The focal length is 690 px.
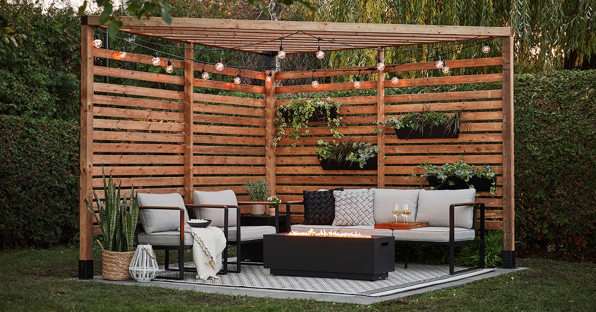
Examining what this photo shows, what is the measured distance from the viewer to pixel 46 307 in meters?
5.18

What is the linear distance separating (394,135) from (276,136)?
1762mm

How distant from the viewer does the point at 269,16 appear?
15258mm

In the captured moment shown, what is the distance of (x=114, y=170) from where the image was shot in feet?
24.7

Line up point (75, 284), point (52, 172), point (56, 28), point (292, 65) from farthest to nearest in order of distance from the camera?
point (292, 65) > point (56, 28) > point (52, 172) > point (75, 284)

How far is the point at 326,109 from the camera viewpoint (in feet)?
30.2

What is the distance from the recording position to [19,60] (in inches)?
440

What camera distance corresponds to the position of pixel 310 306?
17.2 feet

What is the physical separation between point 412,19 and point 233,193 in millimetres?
3652

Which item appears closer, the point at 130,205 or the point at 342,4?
the point at 130,205

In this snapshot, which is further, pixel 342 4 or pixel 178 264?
pixel 342 4

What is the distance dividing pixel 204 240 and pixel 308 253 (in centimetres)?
105

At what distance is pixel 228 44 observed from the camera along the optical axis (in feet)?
27.8

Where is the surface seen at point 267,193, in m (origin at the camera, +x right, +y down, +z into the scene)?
(-0.41, 0.51, 9.34)

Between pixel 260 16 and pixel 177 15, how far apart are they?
7.72 feet

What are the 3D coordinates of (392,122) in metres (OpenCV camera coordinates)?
(1.21, -0.42, 8.81)

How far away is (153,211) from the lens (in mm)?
7125

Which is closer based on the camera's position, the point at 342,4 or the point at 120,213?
the point at 120,213

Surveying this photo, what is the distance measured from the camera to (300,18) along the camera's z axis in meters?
14.9

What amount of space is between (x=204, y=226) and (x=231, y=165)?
243cm

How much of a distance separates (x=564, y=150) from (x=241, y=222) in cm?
400

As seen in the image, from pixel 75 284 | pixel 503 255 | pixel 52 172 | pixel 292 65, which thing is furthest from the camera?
pixel 292 65

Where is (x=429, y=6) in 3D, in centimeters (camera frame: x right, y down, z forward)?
(186, -210, 972)
